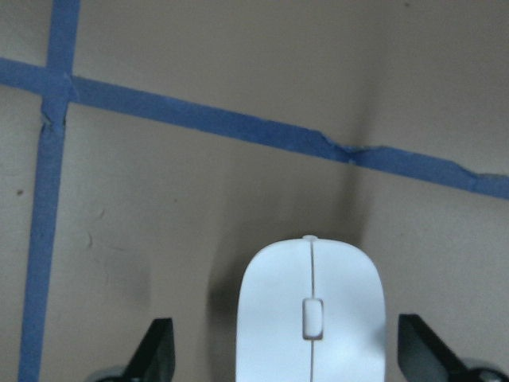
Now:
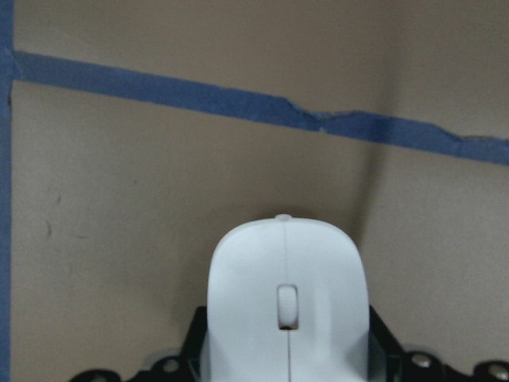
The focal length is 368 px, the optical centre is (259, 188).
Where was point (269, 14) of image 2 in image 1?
[309, 56]
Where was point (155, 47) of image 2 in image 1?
[203, 79]
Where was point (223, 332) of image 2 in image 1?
[253, 345]
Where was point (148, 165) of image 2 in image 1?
[188, 185]
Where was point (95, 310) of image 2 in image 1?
[127, 319]
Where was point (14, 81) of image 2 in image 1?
[70, 103]
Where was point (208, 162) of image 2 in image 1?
[244, 186]
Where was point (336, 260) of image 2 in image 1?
[360, 283]
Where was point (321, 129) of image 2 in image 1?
[350, 161]
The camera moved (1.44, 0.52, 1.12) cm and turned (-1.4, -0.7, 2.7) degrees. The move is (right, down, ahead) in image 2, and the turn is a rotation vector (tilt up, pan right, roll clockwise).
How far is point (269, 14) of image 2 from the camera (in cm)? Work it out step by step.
Match in image 1: (309, 56)
Lens distortion: small
With the camera's turn undone = (309, 56) rotated by (1.4, 0.7, -2.7) degrees = (308, 43)
Disparity in x = 308 - 269 = 39 px
Pixels from centre = 308 - 259 = 49 px
Depth = (focal length * move right - pixels from centre * move ahead) / disparity = (368 * 1.44 - 49 * 1.12) / 39 = (529.92 - 54.88) / 39 = 475.04 / 39 = 12.2 cm
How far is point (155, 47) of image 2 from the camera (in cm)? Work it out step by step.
Match in image 1: (203, 79)
Lens distortion: small
With the camera's turn undone = (203, 79) rotated by (1.4, 0.7, -2.7) degrees = (202, 72)
Disparity in x = 202 - 155 = 47 px
Pixels from centre = 202 - 259 = -57 px
Depth = (focal length * move right - pixels from centre * move ahead) / disparity = (368 * 1.44 - (-57) * 1.12) / 47 = (529.92 - (-63.84)) / 47 = 593.76 / 47 = 12.6 cm
